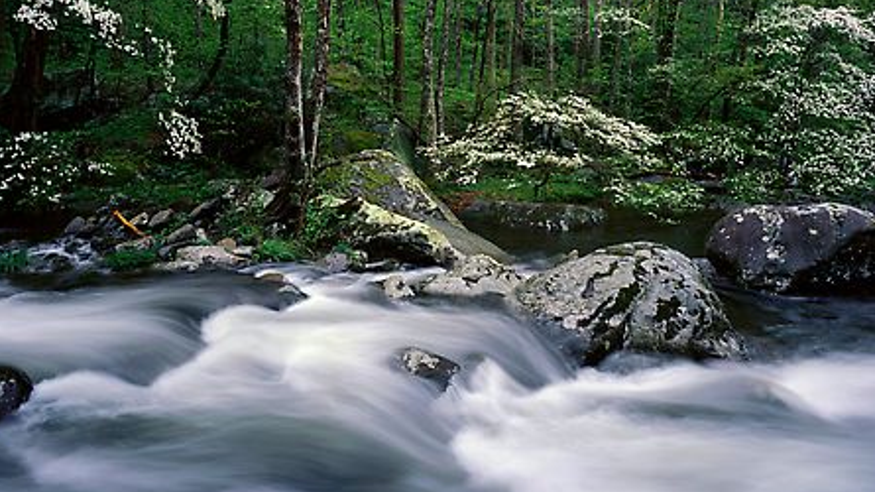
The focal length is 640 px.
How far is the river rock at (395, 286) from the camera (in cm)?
538.7
